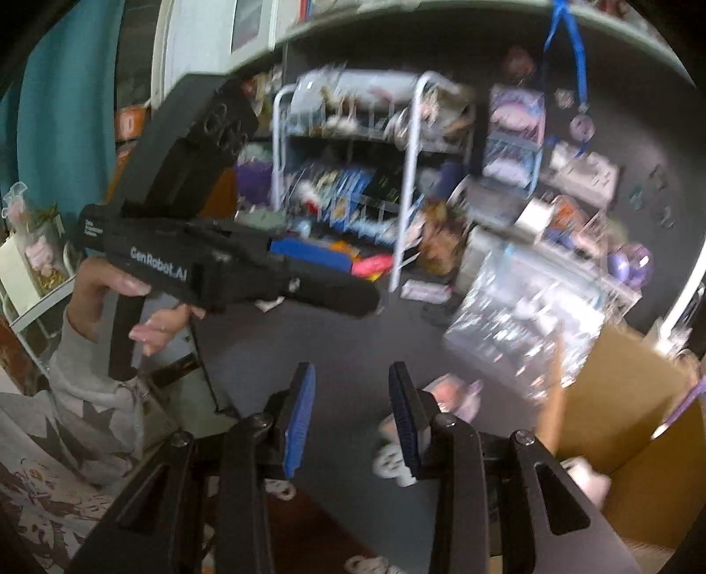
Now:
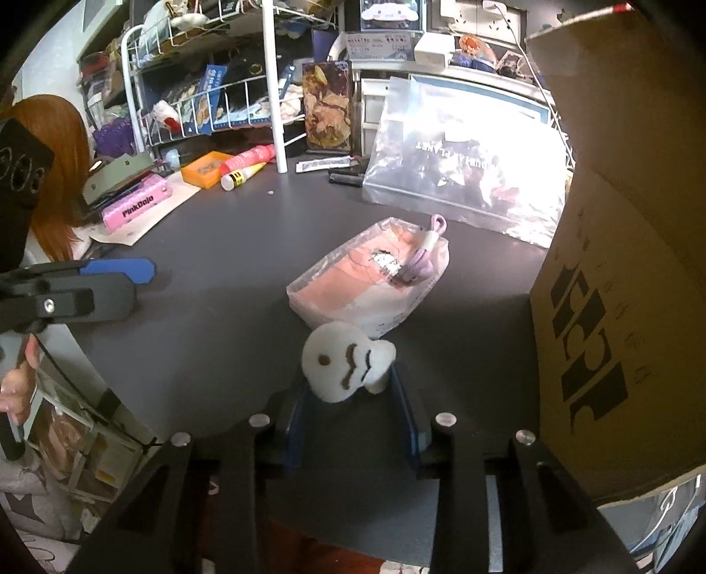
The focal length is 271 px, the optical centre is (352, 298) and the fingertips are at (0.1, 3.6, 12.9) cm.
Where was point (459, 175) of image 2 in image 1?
[511, 346]
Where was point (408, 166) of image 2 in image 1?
[480, 329]
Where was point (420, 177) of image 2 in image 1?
[484, 341]
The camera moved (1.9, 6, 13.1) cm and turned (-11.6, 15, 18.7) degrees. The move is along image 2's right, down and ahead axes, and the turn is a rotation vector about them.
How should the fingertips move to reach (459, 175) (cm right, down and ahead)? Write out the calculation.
Match in image 1: (511, 346)
Lens distortion: too large to triangulate
Depth ~ 23.9 cm
Right of the camera ~ 10.8 cm
Down from the camera ~ -12.4 cm
From the fingertips = (right, down, depth) - fingertips = (10.8, -12.4, 23.9) - (0.1, 3.6, 12.9) = (10.7, -16.0, 11.0) cm
Between the fingers? no
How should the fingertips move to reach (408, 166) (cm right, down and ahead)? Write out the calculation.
Match in image 1: (480, 329)
Lens distortion: too large to triangulate
Depth ~ 24.8 cm
Right of the camera ~ 5.7 cm
Down from the camera ~ -13.4 cm
From the fingertips = (right, down, depth) - fingertips = (5.7, -13.4, 24.8) - (0.1, 3.6, 12.9) = (5.6, -17.0, 11.9) cm
Between the fingers? no
